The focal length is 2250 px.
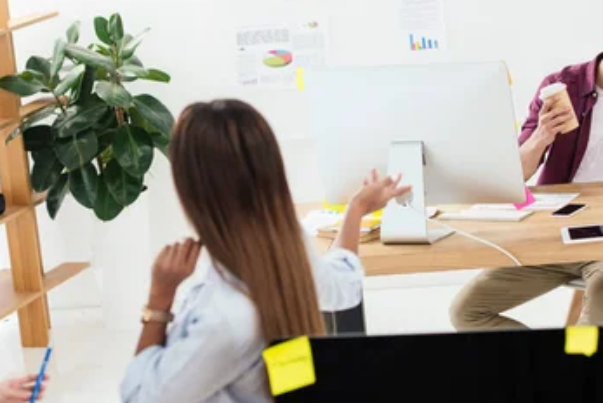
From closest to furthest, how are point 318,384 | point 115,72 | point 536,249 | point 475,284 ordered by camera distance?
point 318,384, point 536,249, point 475,284, point 115,72

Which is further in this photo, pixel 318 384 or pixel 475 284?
pixel 475 284

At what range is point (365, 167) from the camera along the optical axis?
19.9 feet

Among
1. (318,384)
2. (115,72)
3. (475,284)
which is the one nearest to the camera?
(318,384)

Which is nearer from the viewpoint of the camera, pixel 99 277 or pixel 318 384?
pixel 318 384

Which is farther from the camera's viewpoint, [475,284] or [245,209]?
[475,284]

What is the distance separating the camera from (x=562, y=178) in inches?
285

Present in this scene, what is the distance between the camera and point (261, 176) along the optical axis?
3.45 m

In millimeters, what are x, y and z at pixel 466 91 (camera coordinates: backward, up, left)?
(-5821, 285, -426)

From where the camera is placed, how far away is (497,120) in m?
5.85

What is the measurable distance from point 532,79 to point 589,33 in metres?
0.29

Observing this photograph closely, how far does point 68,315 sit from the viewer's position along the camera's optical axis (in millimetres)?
9806

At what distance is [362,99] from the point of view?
592 cm

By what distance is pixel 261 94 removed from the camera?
932cm

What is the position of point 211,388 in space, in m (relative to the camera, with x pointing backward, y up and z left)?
(-3.50, -0.29, 0.14)

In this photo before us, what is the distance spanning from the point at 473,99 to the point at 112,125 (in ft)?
9.72

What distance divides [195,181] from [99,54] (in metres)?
5.18

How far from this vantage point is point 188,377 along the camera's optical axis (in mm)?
3471

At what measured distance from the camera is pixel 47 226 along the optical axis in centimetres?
975

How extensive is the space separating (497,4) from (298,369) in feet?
20.3

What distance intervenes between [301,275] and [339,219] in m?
2.96

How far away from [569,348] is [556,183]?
4.45 metres

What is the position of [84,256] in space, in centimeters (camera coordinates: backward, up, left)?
(-979, -24, 94)
